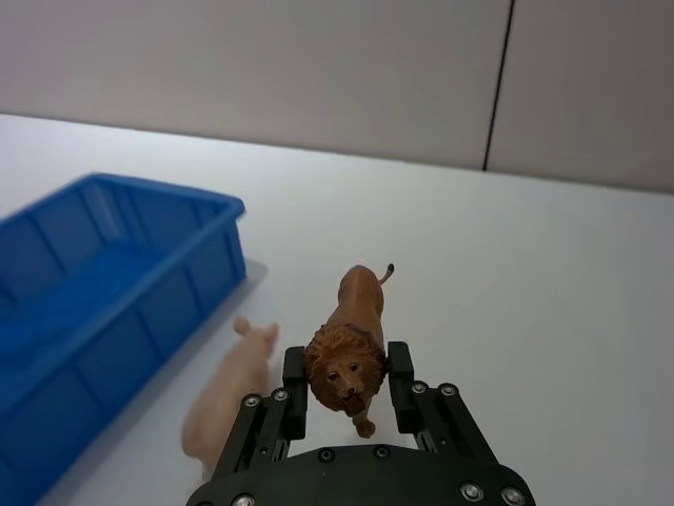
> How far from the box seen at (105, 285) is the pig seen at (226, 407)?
about 22.3 centimetres
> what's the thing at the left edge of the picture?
it's a blue plastic bin with an open top.
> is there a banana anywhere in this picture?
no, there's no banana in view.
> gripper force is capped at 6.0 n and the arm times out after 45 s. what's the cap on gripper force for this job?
the gripper force is capped at 6.0 n.
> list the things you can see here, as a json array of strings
["toy lion", "toy pig", "blue plastic bin", "black gripper", "white table", "pale wall"]
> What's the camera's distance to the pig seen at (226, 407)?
about 20.7 centimetres
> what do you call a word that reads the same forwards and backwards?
it's called a palindrome.
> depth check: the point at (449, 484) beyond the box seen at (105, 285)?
nope
